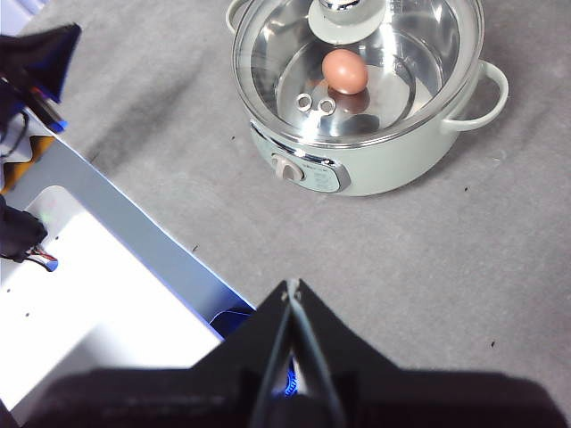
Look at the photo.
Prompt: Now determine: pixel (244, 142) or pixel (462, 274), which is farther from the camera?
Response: pixel (244, 142)

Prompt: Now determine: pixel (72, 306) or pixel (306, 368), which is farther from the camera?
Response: pixel (72, 306)

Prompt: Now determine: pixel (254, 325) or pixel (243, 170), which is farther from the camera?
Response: pixel (243, 170)

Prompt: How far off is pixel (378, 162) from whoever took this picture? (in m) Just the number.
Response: 0.379

